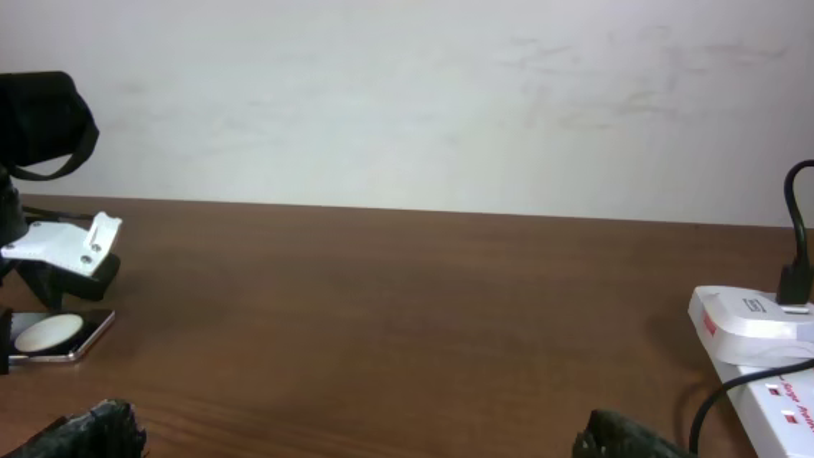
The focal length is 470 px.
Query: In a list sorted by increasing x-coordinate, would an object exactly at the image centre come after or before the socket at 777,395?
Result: before
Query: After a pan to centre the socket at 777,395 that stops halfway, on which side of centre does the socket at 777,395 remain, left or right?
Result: right
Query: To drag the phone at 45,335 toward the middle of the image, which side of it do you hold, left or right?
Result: right
